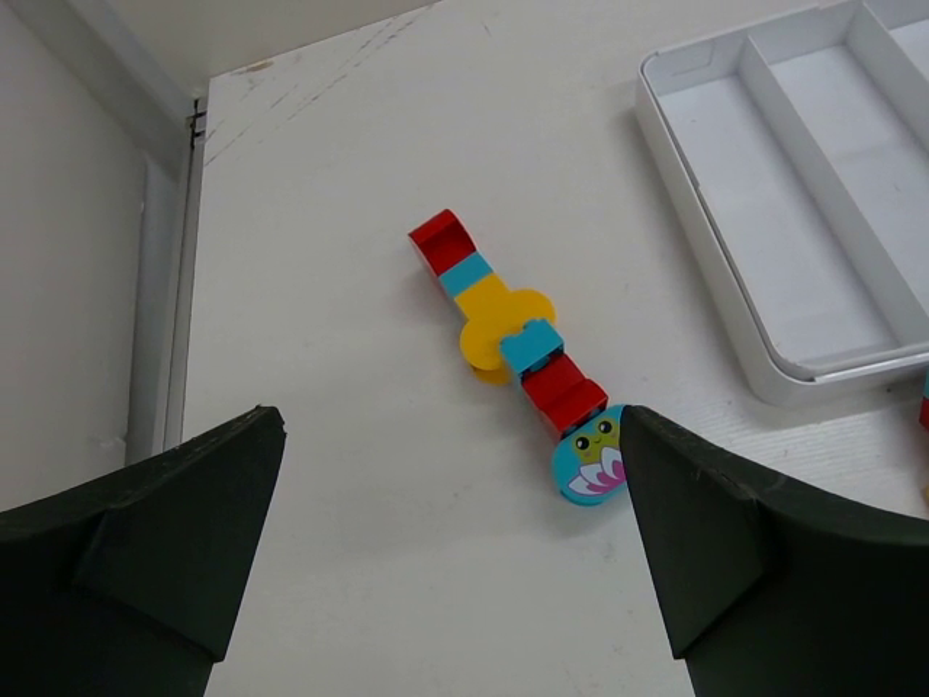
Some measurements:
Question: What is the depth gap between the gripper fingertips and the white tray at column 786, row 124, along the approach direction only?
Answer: I'd say 0.284 m.

